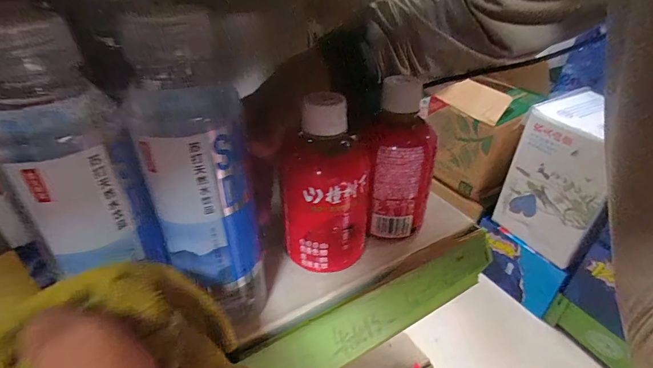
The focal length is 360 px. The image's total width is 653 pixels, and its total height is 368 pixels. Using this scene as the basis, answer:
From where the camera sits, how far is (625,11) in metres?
0.23

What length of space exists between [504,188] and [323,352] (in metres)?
0.96

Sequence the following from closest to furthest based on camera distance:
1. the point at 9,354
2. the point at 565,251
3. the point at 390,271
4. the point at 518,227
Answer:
the point at 9,354 < the point at 390,271 < the point at 565,251 < the point at 518,227

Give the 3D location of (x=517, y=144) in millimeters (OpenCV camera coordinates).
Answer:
(538, -112, 1008)

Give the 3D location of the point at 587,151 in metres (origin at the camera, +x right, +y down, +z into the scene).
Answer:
(0.605, -0.075, 0.830)

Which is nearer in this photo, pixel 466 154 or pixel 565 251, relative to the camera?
pixel 565 251

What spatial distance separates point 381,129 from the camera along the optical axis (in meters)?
0.28

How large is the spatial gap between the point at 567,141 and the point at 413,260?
2.528ft

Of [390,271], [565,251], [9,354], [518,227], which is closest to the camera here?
[9,354]

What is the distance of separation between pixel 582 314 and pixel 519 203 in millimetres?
331

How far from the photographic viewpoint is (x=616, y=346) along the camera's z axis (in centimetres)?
88.6

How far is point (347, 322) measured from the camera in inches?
10.59

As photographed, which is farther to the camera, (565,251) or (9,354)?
(565,251)

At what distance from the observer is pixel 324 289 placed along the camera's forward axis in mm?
279

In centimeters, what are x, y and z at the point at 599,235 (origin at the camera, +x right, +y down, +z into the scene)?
(66.3, 12.4, 87.0)

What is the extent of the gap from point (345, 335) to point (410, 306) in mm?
63

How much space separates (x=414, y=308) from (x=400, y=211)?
0.08 metres

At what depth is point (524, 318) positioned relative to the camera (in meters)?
1.06

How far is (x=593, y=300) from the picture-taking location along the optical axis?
3.082 feet

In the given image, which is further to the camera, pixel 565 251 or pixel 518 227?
pixel 518 227

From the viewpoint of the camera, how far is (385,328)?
0.28m

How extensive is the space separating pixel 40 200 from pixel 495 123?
1059 millimetres

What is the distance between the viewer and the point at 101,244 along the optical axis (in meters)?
0.18
